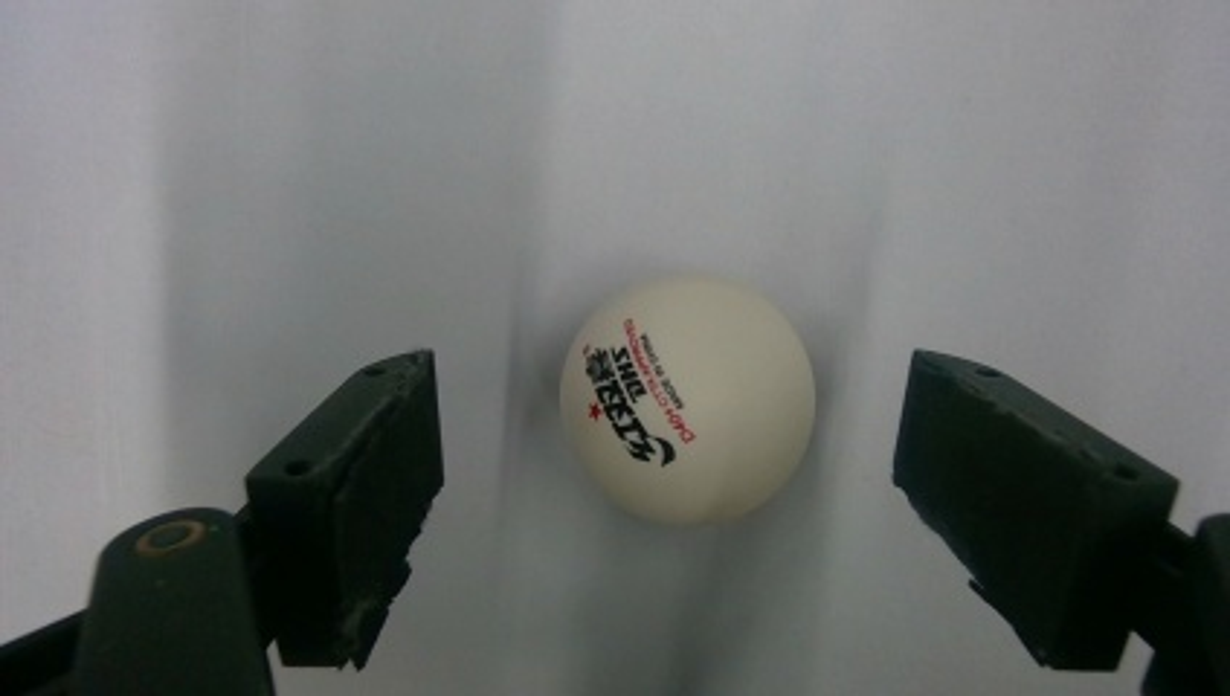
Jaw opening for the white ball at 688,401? 4.0 cm
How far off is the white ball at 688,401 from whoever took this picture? 8.9 cm
